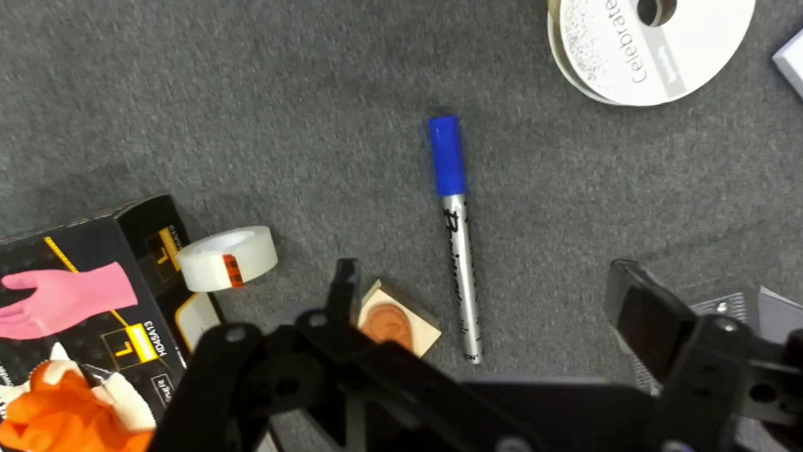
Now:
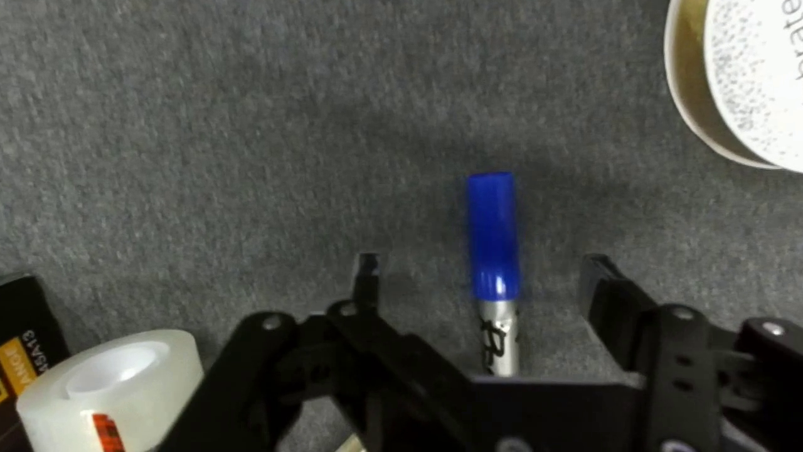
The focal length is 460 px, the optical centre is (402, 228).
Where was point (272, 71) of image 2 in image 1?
[307, 61]
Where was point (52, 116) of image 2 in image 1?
[179, 95]
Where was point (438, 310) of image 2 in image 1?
[418, 208]
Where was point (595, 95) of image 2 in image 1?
[507, 64]
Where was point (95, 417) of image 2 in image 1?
[224, 256]
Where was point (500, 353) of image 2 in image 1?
[455, 229]
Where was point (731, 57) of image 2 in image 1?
[577, 37]
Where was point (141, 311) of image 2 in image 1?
[233, 215]
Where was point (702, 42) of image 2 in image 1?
[560, 29]
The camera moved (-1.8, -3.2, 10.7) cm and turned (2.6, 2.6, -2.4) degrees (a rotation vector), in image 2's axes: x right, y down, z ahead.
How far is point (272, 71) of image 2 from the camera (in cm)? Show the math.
Same point in image 1: (307, 61)
Lens distortion: small
With the camera's turn undone = (307, 61) rotated by (-2.6, -2.6, 2.4) degrees = (293, 78)
Disparity in x = 293 − 272 = 21 px
Pixels from centre = 293 − 402 = -109 px
Depth = (focal length × move right − pixels from centre × move ahead) / disparity = (460 × (-1.8) − (-109) × 10.7) / 21 = (-828 − (-1166.3)) / 21 = 338.3 / 21 = 16.1 cm
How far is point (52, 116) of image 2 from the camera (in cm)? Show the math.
Same point in image 1: (179, 95)
Lens distortion: small
With the camera's turn undone = (179, 95) rotated by (-2.6, -2.6, 2.4) degrees = (161, 105)
Disparity in x = 161 − 52 = 109 px
Pixels from centre = 161 − 402 = -241 px
Depth = (focal length × move right − pixels from centre × move ahead) / disparity = (460 × (-1.8) − (-241) × 10.7) / 109 = (-828 − (-2578.7)) / 109 = 1750.7 / 109 = 16.1 cm
